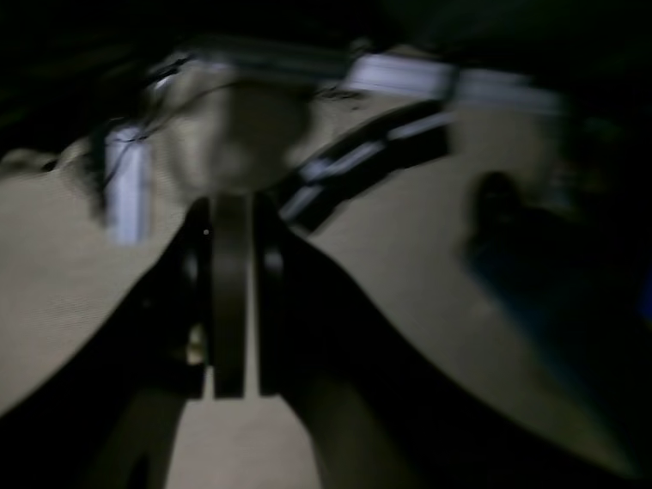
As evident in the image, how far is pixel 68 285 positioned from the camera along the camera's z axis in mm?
192

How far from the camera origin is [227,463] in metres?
0.252

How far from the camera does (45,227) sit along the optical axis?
0.179 metres

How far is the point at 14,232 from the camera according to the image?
177 mm

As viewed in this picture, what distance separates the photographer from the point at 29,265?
18.4cm

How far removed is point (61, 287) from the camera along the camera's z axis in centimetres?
19.1

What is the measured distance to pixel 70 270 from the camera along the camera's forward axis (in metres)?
0.189

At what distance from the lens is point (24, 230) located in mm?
178

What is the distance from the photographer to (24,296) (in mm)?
189
